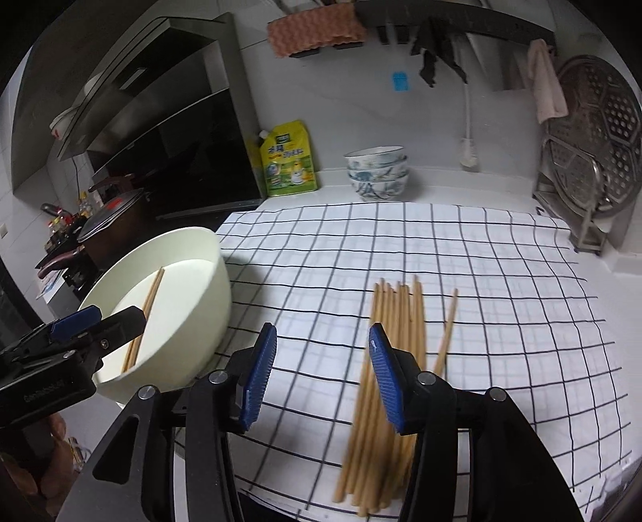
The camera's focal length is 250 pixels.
From this vantage point, how far off is the spot at (465, 107)? A rough figure will do. Answer: 353 mm
Find the depth of the spot at (331, 174). A rough figure will do. Answer: 547 mm
How much more distant from the viewpoint is the spot at (270, 92) than the spot at (378, 426)? A rough figure will do. Answer: 279 mm
Tell me the distance from the viewpoint to the spot at (474, 295). A rough figure will do. Answer: 251 mm
